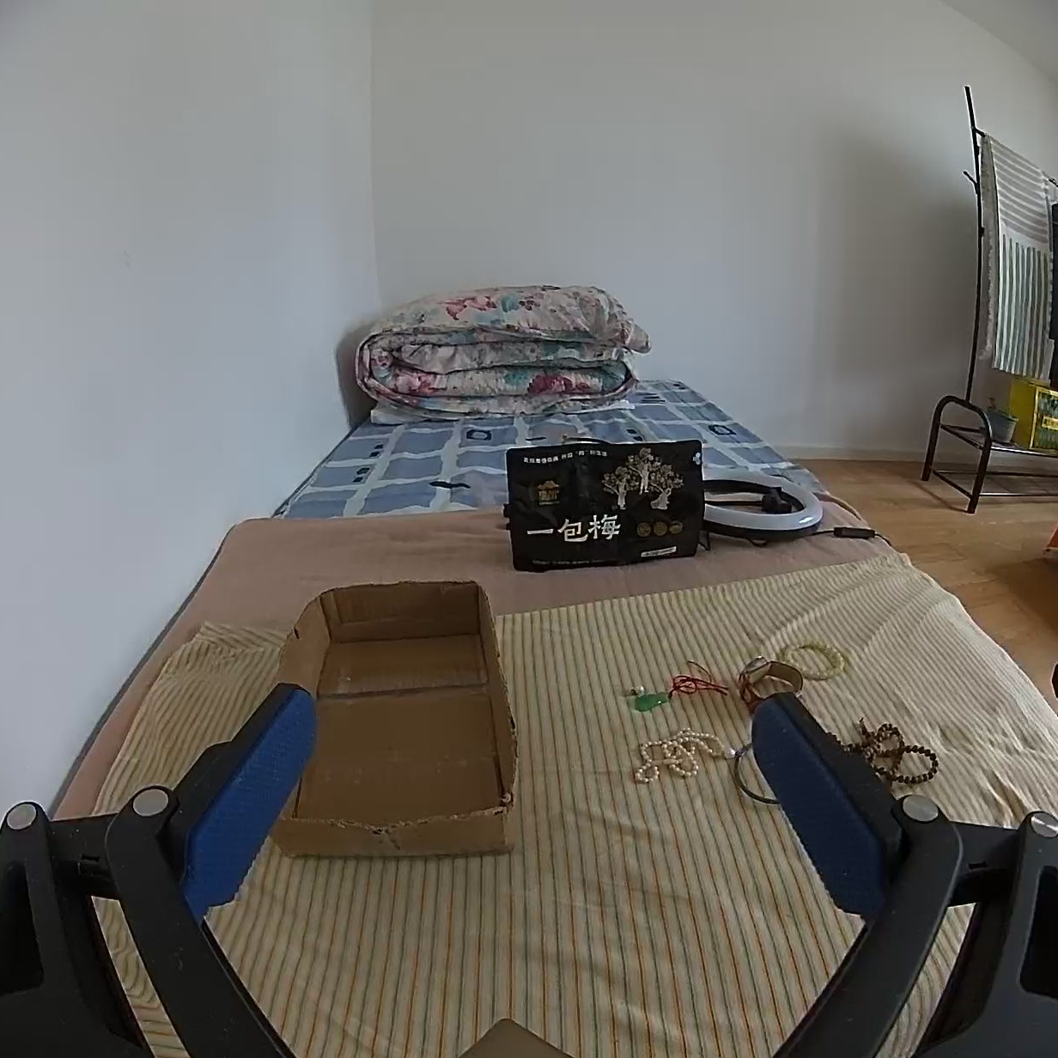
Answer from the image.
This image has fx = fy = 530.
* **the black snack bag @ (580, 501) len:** 23.7 cm
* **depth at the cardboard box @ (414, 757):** 37.6 cm
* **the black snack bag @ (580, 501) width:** 14.8 cm
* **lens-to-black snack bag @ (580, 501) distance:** 61.1 cm
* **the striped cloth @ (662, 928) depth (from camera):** 25.0 cm
